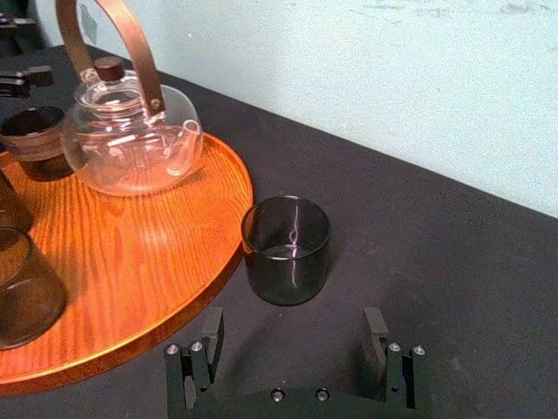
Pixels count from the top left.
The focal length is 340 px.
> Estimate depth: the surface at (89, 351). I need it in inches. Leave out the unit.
9.2
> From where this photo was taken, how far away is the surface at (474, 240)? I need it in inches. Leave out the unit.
12.1
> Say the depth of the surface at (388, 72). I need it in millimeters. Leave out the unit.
365
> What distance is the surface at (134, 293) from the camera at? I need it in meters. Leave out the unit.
0.270
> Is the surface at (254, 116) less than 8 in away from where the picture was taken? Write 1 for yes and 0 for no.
0
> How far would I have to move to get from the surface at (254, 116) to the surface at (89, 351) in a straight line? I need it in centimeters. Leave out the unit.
36.1
